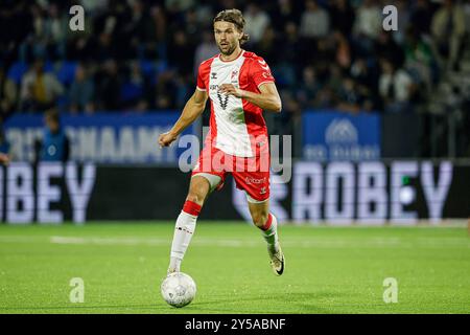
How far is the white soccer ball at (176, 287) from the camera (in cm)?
859.4
